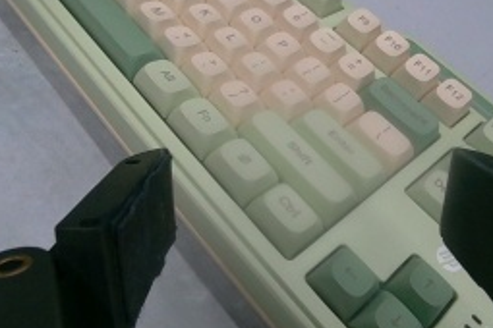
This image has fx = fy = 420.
Splitting the picture with one vertical line so the Ctrl key at (283, 217) and the spacebar at (130, 47) land on different sides, which side gets the Ctrl key at (283, 217): left or right?
Right.
If you sort the spacebar at (130, 47) and the Ctrl key at (283, 217) by negative x ascending, which is at index 0, the Ctrl key at (283, 217) or the spacebar at (130, 47)?
The Ctrl key.
